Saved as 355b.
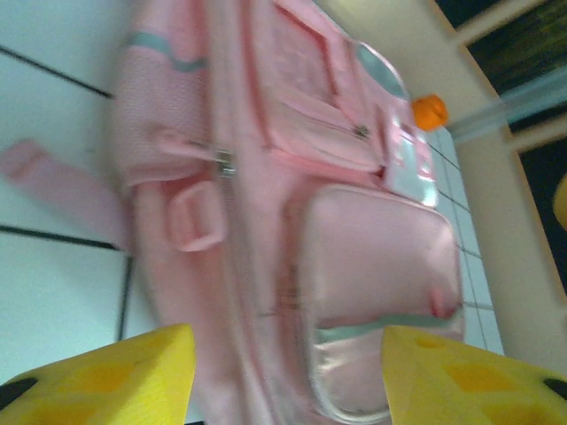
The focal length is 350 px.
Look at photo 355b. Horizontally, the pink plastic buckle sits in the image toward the left.
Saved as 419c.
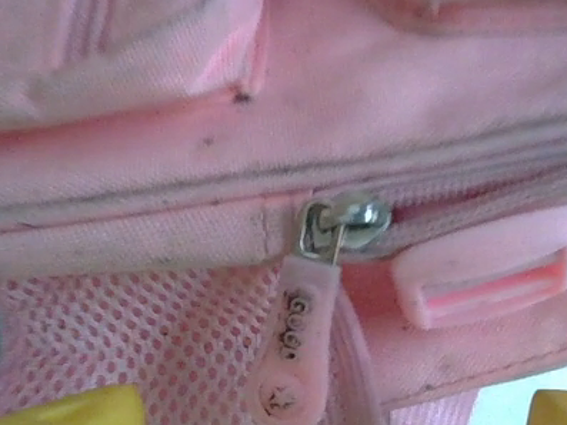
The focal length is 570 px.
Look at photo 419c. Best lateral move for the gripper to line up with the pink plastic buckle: right.
